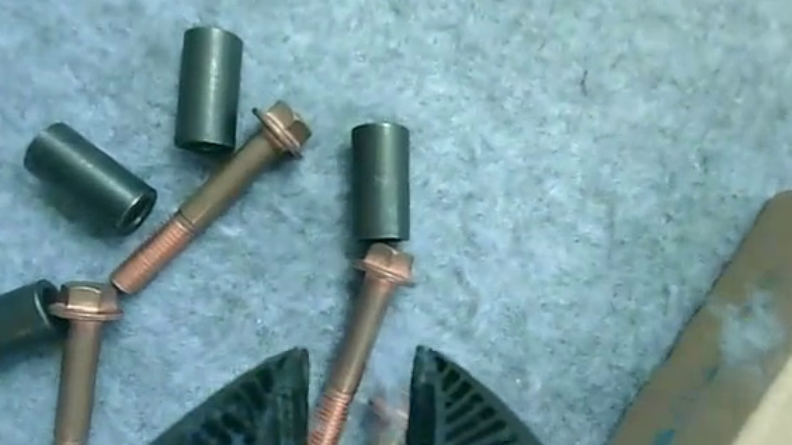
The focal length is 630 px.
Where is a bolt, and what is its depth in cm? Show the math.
Pixel: (281, 136)
Edges: (138, 291), (292, 113)
Size in the image = sqrt((292 - 138)**2 + (291 - 113)**2) = 235 px
True size ~ 7.1 cm
Depth = focal length * true size / size in the image = 630 * 7.1 / 235 = 19.0 cm
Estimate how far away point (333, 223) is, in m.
0.198
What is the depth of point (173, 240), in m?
0.188
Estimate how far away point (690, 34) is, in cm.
20.9
